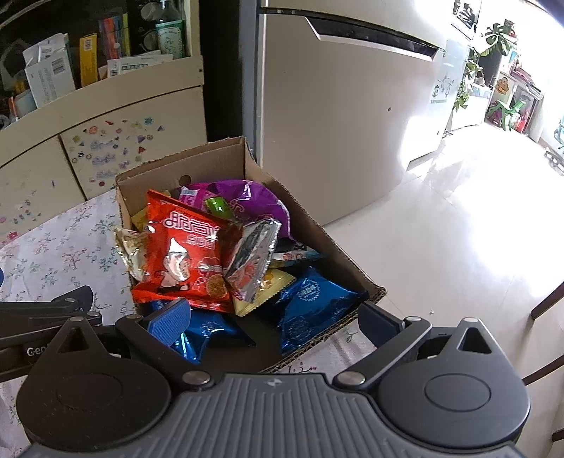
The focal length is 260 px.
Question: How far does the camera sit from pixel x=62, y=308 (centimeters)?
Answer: 9.9cm.

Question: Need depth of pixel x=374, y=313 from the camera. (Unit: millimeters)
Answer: 104mm.

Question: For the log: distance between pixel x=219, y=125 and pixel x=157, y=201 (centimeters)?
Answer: 41.8cm.

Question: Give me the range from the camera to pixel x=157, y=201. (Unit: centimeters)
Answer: 22.0cm.

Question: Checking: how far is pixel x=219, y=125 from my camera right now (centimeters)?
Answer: 56.4cm.

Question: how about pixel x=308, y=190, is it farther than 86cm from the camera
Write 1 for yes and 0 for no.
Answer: 0

